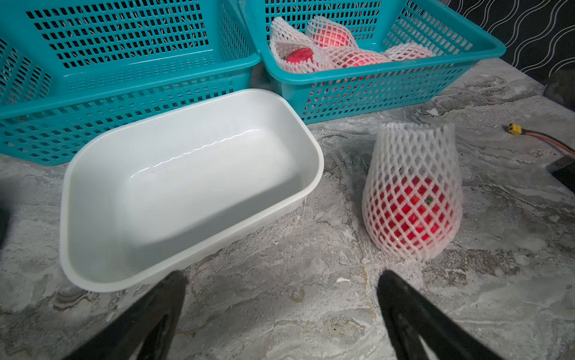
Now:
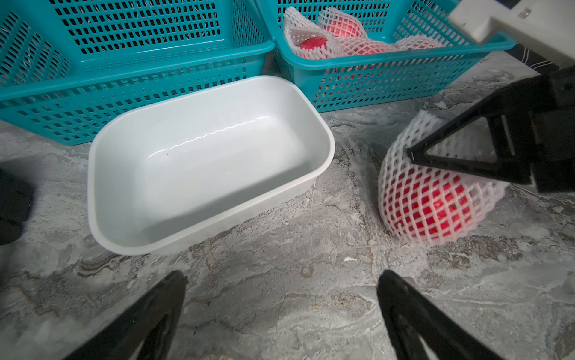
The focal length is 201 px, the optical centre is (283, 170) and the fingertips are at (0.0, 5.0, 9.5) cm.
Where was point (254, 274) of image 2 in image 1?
[242, 299]
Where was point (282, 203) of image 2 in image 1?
[272, 222]
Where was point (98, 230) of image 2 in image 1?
[69, 265]
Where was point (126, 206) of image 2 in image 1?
[106, 231]
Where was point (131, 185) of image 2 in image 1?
[112, 207]
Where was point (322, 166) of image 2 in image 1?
[314, 181]
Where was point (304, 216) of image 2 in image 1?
[294, 235]
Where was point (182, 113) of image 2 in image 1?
[167, 129]
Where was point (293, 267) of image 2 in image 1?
[283, 291]
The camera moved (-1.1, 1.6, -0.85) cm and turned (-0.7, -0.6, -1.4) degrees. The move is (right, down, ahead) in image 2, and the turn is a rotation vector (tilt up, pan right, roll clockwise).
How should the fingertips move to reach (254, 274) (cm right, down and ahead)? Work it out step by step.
In image 1: (242, 299)
Lens distortion: small
With the camera's turn undone = (242, 299) rotated by (0.7, 0.6, 1.4) degrees = (241, 294)
Parallax in y = 294 - 274 = 20 px
Pixels from centre = 294 - 170 = 124 px
Depth = (focal length × move down - pixels from centre × move ahead) / parallax = (201 × 1.6 - 124 × (-0.85)) / 20 = (321.6 - (-105.4)) / 20 = 427 / 20 = 21.4 cm
Right of the camera ≈ -3.1 cm
Down from the camera ≈ 10.3 cm
From the fingertips = (right, down, depth) - fingertips = (-3.1, 10.3, 21.4) - (0.0, 5.0, 9.5) = (-3.1, 5.3, 11.9) cm
Between the fingers? no
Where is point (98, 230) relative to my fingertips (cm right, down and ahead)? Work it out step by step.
In image 1: (69, 265)
Lens distortion: small
With the camera's turn undone = (69, 265) rotated by (0.7, 0.6, 1.4) degrees = (72, 256)
Parallax in x = 72 - 98 = -26 px
Pixels from centre = 72 - 283 = -211 px
Depth = (focal length × move right - pixels from centre × move ahead) / parallax = (201 × (-1.1) - (-211) × (-0.85)) / (-26) = (-221.1 - 179.35) / (-26) = -400.45 / (-26) = 15.4 cm
Right of the camera ≈ -14.2 cm
Down from the camera ≈ 4.4 cm
From the fingertips = (right, down, depth) - fingertips = (-14.2, 4.4, 15.4) - (0.0, 5.0, 9.5) = (-14.2, -0.6, 5.9) cm
Between the fingers? no
